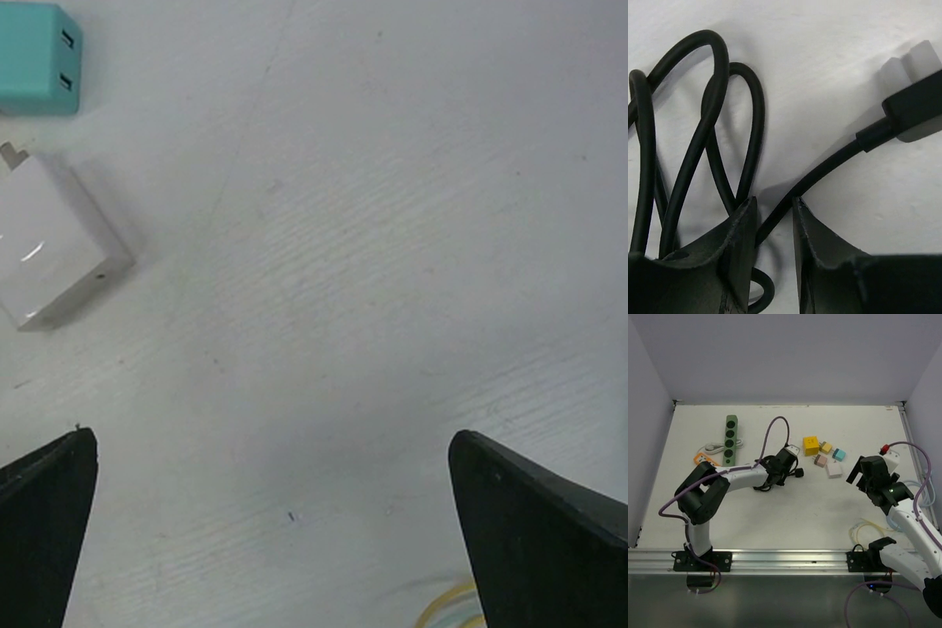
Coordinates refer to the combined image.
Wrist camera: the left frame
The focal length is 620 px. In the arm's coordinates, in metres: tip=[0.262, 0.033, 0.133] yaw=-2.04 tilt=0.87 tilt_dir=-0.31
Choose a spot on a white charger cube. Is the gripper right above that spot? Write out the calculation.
White charger cube: at (44, 239)
Spot straight below the gripper: (328, 409)
Offset right in the picture ≈ -0.114 m
Offset up in the picture ≈ 0.072 m
Picture right, in the arm's axes = (cos(yaw), sin(yaw)) = (cos(-2.04), sin(-2.04)) = (-0.452, -0.892)
Picture up, in the arm's axes = (-sin(yaw), cos(yaw)) = (0.892, -0.452)
Move = offset right × picture right + offset up × picture up = -0.114 × (-0.452, -0.892) + 0.072 × (0.892, -0.452) = (0.116, 0.069) m
New position = tip + move = (0.262, 0.033) + (0.116, 0.069) = (0.378, 0.102) m
Length of the move = √(0.116² + 0.069²) = 0.135 m
Lined up (within 0.02 m)? 0.135 ≥ 0.02, so no
